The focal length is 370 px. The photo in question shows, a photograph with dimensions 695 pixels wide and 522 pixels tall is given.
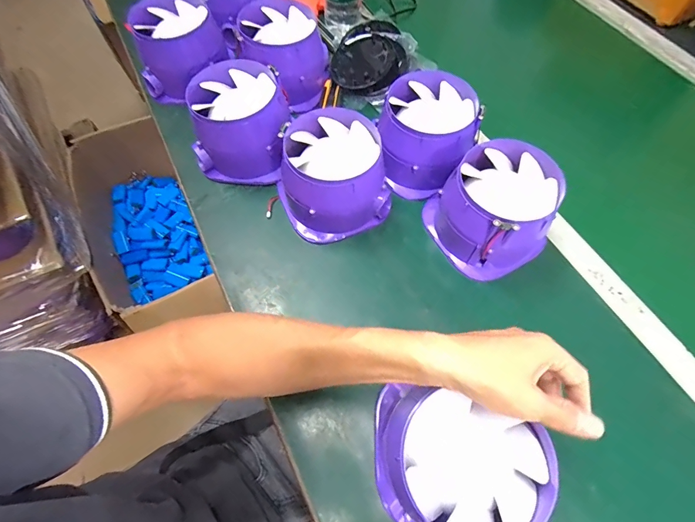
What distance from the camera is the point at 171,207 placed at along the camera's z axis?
1.045 metres

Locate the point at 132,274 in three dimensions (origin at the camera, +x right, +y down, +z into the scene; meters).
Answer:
(-0.567, 0.036, 0.974)

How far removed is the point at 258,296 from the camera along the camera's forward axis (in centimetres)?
43.5

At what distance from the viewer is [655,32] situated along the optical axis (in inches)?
26.23

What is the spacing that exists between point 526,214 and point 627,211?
0.474m

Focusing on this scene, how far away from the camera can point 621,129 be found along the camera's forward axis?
755 millimetres

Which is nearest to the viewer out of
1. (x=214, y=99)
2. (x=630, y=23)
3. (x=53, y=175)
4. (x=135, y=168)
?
(x=214, y=99)

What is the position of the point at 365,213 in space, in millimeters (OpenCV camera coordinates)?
(23, -59, 464)

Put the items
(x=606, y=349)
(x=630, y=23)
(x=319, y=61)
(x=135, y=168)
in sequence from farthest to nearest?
1. (x=135, y=168)
2. (x=630, y=23)
3. (x=319, y=61)
4. (x=606, y=349)

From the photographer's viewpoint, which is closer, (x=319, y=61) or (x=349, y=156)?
(x=349, y=156)

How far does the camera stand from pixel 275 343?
0.975 feet

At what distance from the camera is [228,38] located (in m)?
0.605

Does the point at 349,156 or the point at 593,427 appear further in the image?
the point at 349,156

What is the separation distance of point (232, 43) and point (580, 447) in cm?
73.9

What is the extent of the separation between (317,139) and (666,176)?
663 mm

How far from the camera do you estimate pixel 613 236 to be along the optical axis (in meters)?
0.734

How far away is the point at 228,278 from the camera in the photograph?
443 mm

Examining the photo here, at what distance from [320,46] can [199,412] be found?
0.585m

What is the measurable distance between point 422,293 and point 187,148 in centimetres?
40.5

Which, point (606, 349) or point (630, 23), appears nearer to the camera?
point (606, 349)

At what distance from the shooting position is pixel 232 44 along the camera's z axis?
62.0cm

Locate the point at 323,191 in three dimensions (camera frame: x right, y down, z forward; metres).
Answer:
(-0.026, -0.077, 0.408)

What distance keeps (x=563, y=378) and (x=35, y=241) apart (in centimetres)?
83.5
